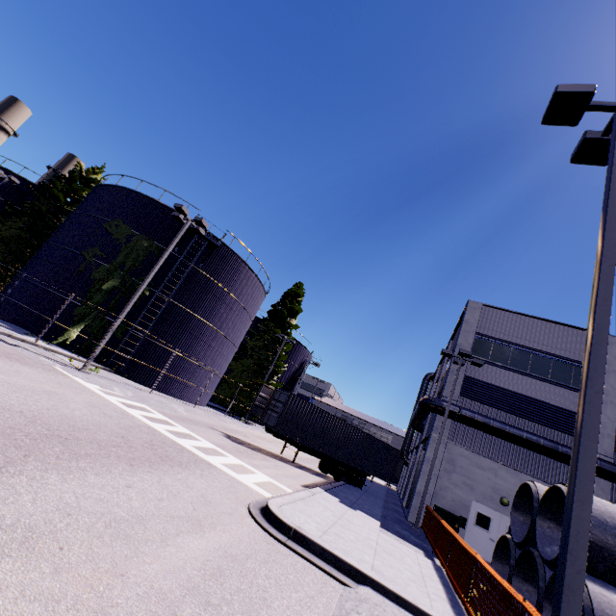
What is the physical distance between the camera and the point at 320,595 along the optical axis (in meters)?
5.14

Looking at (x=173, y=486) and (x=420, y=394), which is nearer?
(x=173, y=486)

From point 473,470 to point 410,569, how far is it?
12730 mm

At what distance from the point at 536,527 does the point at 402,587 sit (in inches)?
196

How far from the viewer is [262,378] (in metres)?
36.9

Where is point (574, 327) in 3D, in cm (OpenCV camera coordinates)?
(1759, 130, 2036)

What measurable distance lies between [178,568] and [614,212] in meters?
8.33

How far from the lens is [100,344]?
604 inches

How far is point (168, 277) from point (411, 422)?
76.8ft

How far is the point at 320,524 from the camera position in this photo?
817 cm

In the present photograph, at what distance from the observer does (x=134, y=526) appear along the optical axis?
4.54 metres

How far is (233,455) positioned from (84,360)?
1189 cm

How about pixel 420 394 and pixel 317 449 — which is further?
pixel 420 394

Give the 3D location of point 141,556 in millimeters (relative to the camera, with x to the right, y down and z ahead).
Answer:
(-2147, 3198, 3959)

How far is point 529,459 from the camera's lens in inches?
703

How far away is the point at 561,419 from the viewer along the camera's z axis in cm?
1838

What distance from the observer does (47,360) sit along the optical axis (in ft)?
45.7

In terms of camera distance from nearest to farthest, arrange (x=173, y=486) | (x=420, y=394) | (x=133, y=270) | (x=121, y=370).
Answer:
(x=173, y=486) → (x=121, y=370) → (x=133, y=270) → (x=420, y=394)

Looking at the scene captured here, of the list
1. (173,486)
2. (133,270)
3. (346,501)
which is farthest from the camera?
(133,270)

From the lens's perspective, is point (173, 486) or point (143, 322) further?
point (143, 322)

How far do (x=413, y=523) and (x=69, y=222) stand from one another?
31.3 meters

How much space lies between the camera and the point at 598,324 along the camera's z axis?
13.9 ft

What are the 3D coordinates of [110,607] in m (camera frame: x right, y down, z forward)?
(-1.93, 2.93, 3.01)
